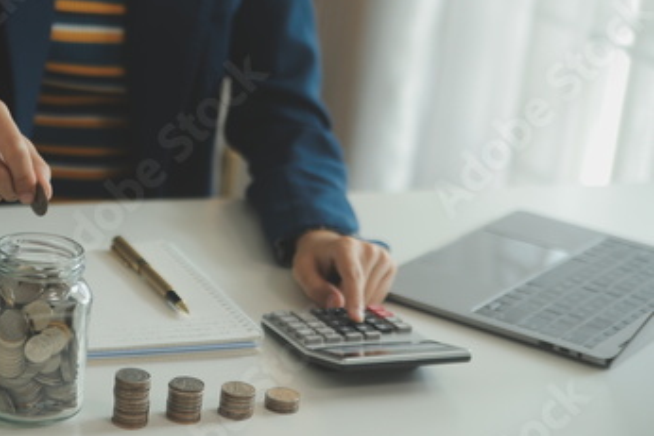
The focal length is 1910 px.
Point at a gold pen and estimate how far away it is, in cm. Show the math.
Location: (148, 272)
Edge pixels: (114, 238), (188, 312)
Size in the image = sqrt((188 - 114)**2 + (312 - 238)**2) = 105 px
Actual size ~ 8.4 cm
Distance from the camera = focal length * actual size / size in the image = 1910 * 8.4 / 105 = 152.8 cm
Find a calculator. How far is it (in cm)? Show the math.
Location: (358, 340)
Edge pixels: (261, 323), (469, 355)
Size in the image = sqrt((469 - 261)**2 + (355 - 323)**2) = 210 px
Actual size ~ 15.7 cm
Distance from the camera = focal length * actual size / size in the image = 1910 * 15.7 / 210 = 142.8 cm
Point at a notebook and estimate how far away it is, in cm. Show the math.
Location: (155, 318)
Edge pixels: (93, 293), (261, 331)
Size in the image = sqrt((261 - 93)**2 + (331 - 293)**2) = 172 px
Actual size ~ 13.1 cm
Distance from the camera = focal length * actual size / size in the image = 1910 * 13.1 / 172 = 145.5 cm
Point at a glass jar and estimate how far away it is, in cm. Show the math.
Location: (33, 329)
Edge pixels: (25, 421), (38, 234)
Size in the image = sqrt((38 - 25)**2 + (421 - 234)**2) = 187 px
Actual size ~ 12.5 cm
Distance from the camera = focal length * actual size / size in the image = 1910 * 12.5 / 187 = 127.7 cm
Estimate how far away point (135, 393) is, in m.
1.291
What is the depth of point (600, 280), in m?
1.663
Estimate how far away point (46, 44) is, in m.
1.831
